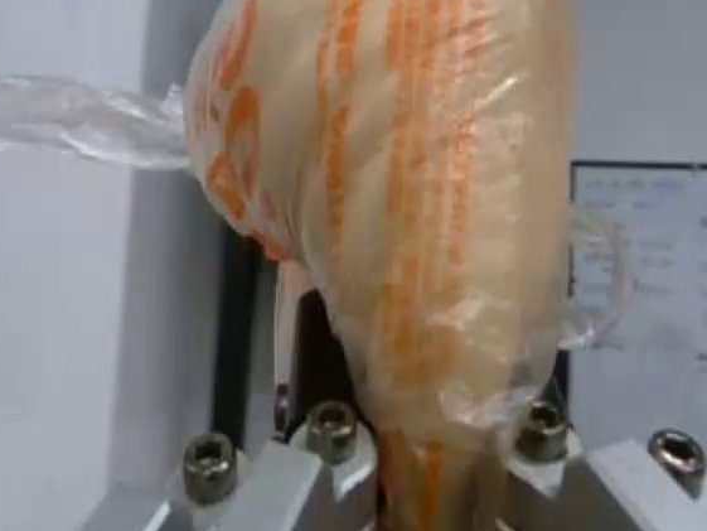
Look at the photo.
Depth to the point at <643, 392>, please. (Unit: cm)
253.0 centimeters

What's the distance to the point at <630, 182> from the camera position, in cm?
261.1 centimeters

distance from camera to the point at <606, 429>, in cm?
251.3 centimeters

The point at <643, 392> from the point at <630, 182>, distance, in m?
0.666 meters

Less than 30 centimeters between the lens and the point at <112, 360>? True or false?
false

